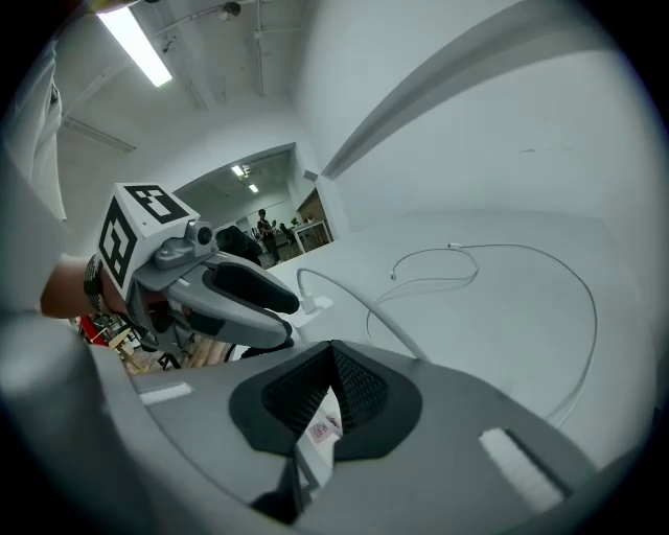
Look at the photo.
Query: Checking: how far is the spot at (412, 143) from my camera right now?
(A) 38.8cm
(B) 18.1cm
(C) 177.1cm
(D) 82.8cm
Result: (D) 82.8cm
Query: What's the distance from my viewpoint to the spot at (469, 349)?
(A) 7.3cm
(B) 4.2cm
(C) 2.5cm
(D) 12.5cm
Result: (D) 12.5cm
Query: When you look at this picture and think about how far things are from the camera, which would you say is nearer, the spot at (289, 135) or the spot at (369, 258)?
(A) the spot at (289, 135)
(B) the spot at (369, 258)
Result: (B) the spot at (369, 258)
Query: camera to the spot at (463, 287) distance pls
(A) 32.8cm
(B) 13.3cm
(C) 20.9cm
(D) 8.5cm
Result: (C) 20.9cm
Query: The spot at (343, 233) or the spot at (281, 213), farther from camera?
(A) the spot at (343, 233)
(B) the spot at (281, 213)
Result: (B) the spot at (281, 213)
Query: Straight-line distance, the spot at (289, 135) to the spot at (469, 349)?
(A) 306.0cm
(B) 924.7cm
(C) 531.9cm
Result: (A) 306.0cm
